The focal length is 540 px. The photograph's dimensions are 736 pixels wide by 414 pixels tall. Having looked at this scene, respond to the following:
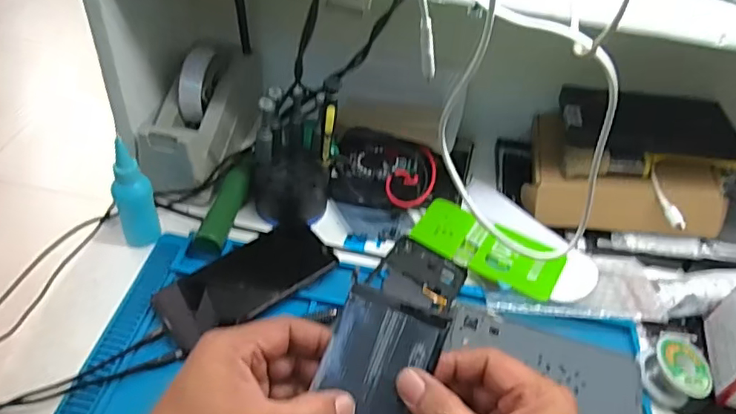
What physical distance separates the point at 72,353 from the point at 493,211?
446mm

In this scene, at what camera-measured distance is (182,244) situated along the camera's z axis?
21.30 inches

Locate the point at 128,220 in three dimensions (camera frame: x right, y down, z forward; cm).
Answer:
(-23.1, 1.3, 51.6)

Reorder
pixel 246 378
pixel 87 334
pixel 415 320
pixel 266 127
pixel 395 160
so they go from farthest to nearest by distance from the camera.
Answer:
pixel 395 160, pixel 266 127, pixel 87 334, pixel 415 320, pixel 246 378

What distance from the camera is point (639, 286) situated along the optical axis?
55.2 centimetres

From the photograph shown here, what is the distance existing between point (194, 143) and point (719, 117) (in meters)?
0.60

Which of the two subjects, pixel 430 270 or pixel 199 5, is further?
pixel 199 5

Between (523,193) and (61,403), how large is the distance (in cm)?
50.0

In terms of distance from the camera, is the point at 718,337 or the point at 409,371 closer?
the point at 409,371

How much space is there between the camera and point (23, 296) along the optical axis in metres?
0.55

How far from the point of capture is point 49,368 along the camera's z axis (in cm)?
44.5

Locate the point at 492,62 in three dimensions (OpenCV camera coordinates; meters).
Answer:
(0.157, -0.183, 0.678)

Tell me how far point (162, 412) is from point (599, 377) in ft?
1.19

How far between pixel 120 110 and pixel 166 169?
72 mm

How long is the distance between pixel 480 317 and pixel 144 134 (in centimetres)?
37.8

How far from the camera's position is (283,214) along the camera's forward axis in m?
0.57

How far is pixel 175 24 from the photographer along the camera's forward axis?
2.037 feet

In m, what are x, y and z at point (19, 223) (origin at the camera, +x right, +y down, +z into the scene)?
(-1.031, 0.049, 1.580)

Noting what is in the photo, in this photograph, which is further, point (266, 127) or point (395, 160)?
point (395, 160)

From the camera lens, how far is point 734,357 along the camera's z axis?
47.7cm

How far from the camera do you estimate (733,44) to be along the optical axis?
41.2cm

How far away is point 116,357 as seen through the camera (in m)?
0.45

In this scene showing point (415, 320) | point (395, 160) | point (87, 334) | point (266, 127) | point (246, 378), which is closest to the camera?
point (246, 378)
